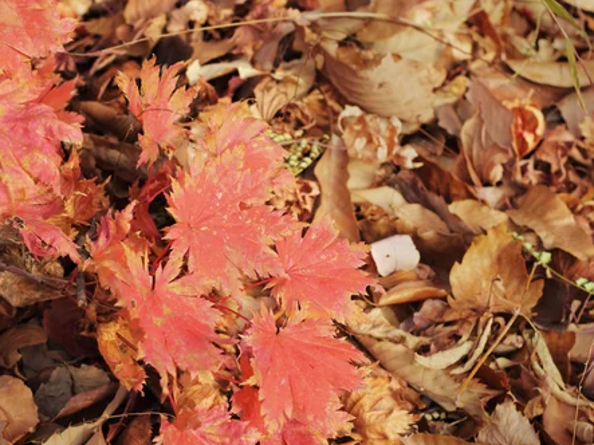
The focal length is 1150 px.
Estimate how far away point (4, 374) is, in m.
0.662
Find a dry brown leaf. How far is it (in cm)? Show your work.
Position in the image: (384, 82)
Edges: (325, 63), (455, 101)
Span in pixels = sqrt((455 - 325)**2 + (101 - 63)**2) = 135 px
True span ~ 8.8 cm
Depth = focal length * true span / span in pixels = 1150 * 8.8 / 135 = 75.0 cm
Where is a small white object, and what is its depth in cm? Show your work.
Position in the image: (394, 253)
Edges: (372, 258), (417, 251)
Span in pixels = sqrt((417 - 372)**2 + (258 - 251)**2) = 46 px
True span ~ 2.8 cm
Depth = focal length * true span / span in pixels = 1150 * 2.8 / 46 = 70.0 cm
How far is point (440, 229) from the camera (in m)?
0.727
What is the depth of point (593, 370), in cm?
69.8
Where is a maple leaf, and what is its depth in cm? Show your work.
Position in the image: (224, 224)
Edges: (192, 176), (258, 275)
Span in pixels = sqrt((258 - 192)**2 + (275 - 176)**2) = 119 px
True span ~ 5.7 cm
Depth = focal length * true span / span in pixels = 1150 * 5.7 / 119 = 55.1 cm
